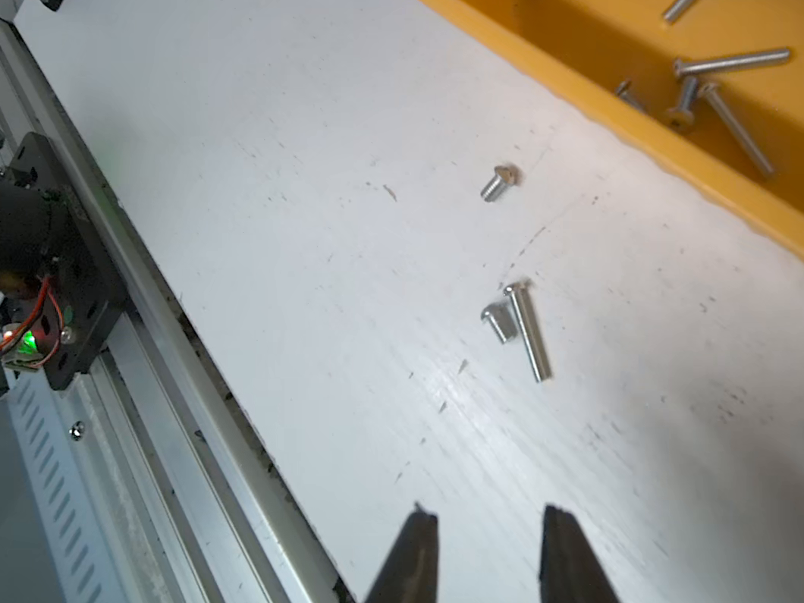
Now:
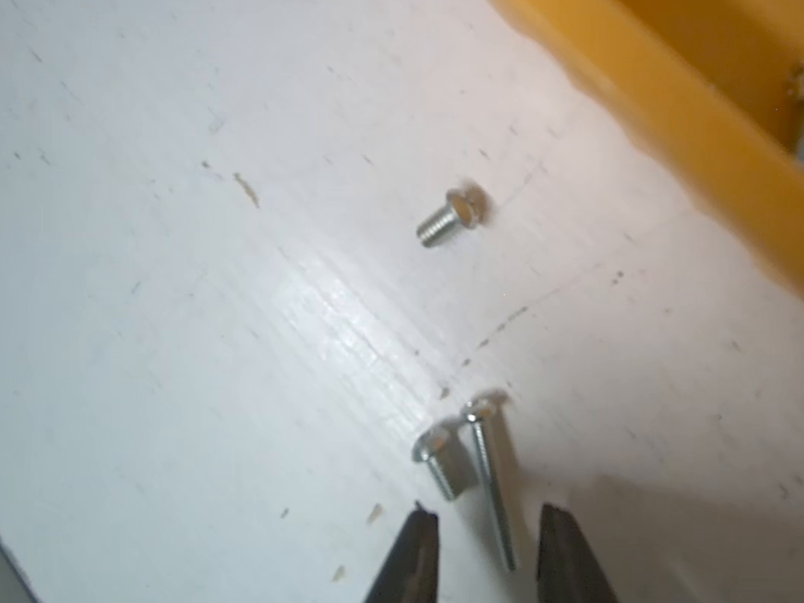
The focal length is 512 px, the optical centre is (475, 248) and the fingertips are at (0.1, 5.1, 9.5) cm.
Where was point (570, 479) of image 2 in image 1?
[574, 323]
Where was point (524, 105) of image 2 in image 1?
[537, 117]
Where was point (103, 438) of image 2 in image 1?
[310, 349]
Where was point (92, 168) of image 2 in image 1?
[309, 197]
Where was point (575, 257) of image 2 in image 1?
[570, 193]
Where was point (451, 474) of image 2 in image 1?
[503, 326]
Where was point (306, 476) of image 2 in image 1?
[422, 350]
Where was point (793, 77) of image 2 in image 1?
[672, 69]
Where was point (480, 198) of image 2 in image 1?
[514, 170]
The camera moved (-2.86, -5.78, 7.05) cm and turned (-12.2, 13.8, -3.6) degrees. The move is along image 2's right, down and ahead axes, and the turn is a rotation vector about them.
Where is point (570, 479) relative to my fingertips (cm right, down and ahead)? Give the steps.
Same point in image 1: (574, 323)
Lens distortion: small
With the camera's turn undone = (574, 323) rotated by (12.2, -13.8, 3.6) degrees = (447, 215)
Shift in y = 215 - 479 = -264 px
Pixels from centre = 215 - 248 = -33 px
Depth = (focal length * move down - pixels from centre * move ahead) / shift = (512 * (-5.78) - (-33) * 7.05) / (-264) = (-2959.36 - (-232.65)) / (-264) = -2726.71 / (-264) = 10.3 cm
Right of the camera: about 1.9 cm
Down from the camera: about 4.3 cm
From the fingertips = (right, down, depth) - fingertips = (1.9, 4.3, 10.3) - (0.1, 5.1, 9.5) = (1.8, -0.8, 0.8) cm
Is that point where the fingertips would close? maybe
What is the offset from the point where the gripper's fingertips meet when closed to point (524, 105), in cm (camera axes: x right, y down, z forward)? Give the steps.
Same point in image 1: (537, 117)
Lens distortion: small
With the camera's turn undone = (537, 117) rotated by (12.2, -13.8, 3.6) degrees = (425, -7)
Shift in y = -7 - 105 = -112 px
Pixels from centre = -7 - 248 = -255 px
Depth = (focal length * move down - pixels from centre * move ahead) / shift = (512 * (-5.78) - (-255) * 7.05) / (-112) = (-2959.36 - (-1797.75)) / (-112) = -1161.61 / (-112) = 10.4 cm
Right of the camera: about 1.0 cm
Down from the camera: about -2.7 cm
From the fingertips = (right, down, depth) - fingertips = (1.0, -2.7, 10.4) - (0.1, 5.1, 9.5) = (0.9, -7.8, 0.9) cm
Is that point where the fingertips would close? no
